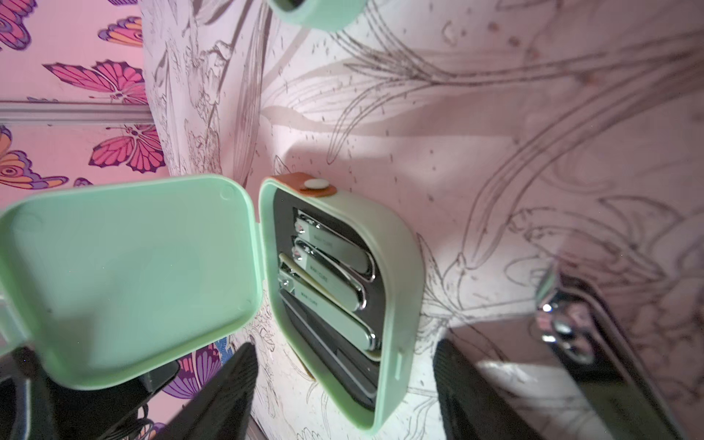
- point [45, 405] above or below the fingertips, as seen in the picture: Below.
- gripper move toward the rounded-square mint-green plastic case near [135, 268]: 109 mm to the left, 9 mm up, 38 mm forward.
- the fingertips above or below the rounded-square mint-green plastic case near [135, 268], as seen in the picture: Below.
